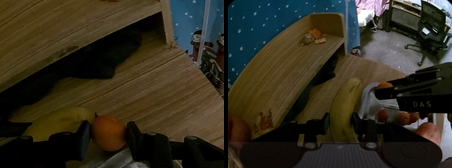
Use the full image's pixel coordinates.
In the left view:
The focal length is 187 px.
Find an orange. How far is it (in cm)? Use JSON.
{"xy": [109, 132], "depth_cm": 13.6}
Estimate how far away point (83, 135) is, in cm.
11.1
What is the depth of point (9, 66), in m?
0.216
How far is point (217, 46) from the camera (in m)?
0.383
